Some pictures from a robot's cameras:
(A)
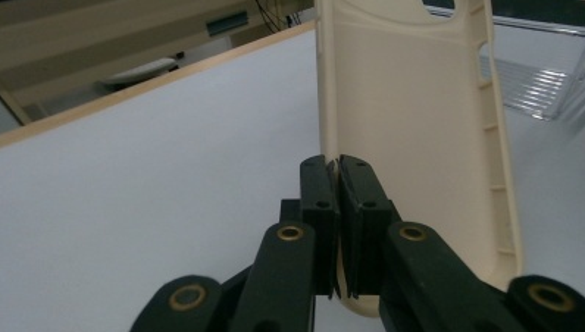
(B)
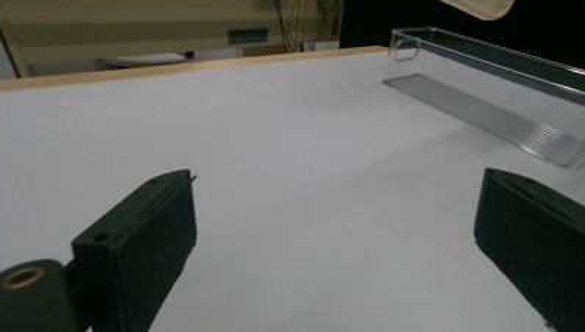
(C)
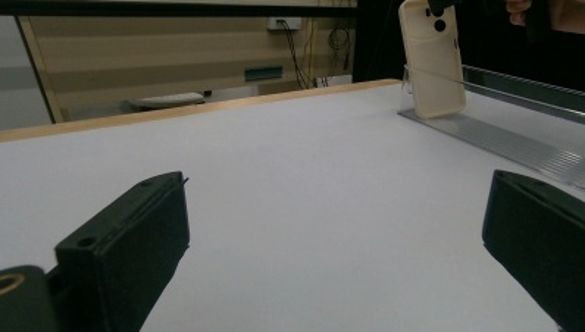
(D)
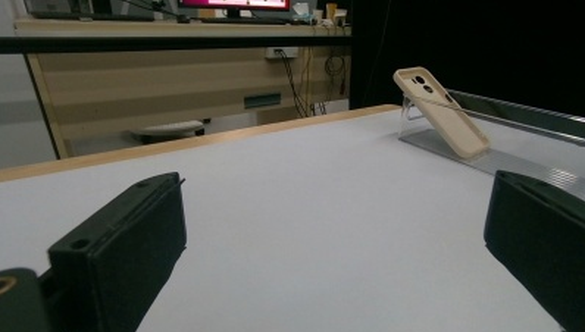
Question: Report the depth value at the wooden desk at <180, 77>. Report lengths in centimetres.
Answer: 140.6 cm

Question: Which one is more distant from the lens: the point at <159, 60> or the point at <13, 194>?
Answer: the point at <159, 60>

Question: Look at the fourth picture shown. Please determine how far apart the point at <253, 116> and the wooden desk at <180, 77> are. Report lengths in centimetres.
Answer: 62.2 cm

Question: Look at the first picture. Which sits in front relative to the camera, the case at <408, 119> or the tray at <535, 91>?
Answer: the case

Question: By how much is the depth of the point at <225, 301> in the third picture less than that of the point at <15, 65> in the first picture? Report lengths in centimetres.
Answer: 93.7 cm

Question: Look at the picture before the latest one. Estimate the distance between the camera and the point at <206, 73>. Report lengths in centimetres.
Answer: 147.6 cm

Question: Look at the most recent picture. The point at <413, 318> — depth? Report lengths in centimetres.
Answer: 20.3 cm

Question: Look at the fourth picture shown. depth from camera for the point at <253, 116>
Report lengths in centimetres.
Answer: 196.7 cm

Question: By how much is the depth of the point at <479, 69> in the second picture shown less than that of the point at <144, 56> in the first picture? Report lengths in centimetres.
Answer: 98.7 cm

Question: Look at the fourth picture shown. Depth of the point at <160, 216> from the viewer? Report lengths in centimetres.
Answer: 7.7 cm

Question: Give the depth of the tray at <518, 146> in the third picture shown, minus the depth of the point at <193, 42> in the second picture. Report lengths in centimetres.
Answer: -103.6 cm

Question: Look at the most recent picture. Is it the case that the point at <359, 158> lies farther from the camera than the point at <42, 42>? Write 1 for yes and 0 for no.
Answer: 0

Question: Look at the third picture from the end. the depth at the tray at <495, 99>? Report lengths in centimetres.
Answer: 37.6 cm

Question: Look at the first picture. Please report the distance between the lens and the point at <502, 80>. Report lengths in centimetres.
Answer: 31.8 cm

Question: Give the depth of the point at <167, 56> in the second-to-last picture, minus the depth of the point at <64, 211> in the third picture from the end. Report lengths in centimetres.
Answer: 114.9 cm

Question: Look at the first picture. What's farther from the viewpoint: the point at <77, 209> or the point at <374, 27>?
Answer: the point at <77, 209>

